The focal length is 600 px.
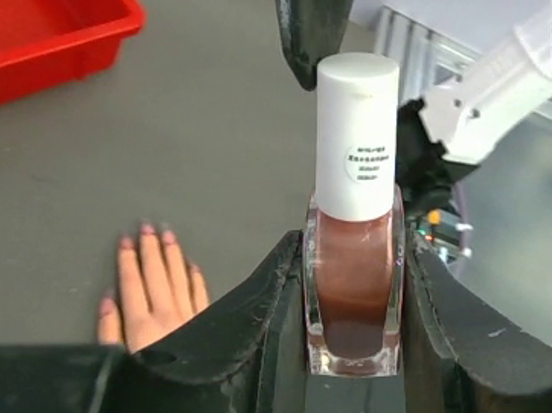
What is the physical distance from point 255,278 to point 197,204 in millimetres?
459

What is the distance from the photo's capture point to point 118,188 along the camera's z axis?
54.9 cm

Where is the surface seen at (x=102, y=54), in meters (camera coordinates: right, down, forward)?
(-0.159, -0.141, 0.564)

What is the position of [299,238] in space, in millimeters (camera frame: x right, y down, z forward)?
(6, 7, 139)

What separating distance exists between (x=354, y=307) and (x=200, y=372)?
5.3 centimetres

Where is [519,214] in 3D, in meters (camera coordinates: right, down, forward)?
(0.298, 0.010, 0.704)

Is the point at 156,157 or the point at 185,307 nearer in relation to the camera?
the point at 185,307

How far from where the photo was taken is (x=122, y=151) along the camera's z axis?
0.568 metres

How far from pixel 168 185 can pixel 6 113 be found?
0.151 m

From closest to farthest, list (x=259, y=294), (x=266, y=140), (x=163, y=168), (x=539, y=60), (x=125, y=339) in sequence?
(x=259, y=294) < (x=539, y=60) < (x=125, y=339) < (x=163, y=168) < (x=266, y=140)

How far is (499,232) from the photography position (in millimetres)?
679

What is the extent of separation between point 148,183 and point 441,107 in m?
0.272

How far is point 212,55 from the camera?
0.657 meters

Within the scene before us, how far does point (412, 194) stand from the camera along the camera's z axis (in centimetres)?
52.2

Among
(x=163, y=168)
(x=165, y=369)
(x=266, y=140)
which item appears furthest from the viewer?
(x=266, y=140)

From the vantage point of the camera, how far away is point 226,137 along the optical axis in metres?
0.613

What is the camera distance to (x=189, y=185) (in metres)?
0.574

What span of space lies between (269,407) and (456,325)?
0.029 m

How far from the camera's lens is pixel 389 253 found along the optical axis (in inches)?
4.49

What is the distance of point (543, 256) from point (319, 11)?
65.9 cm

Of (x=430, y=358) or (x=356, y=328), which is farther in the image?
(x=356, y=328)

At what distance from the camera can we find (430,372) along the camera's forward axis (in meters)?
0.078

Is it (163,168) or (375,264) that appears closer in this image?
(375,264)
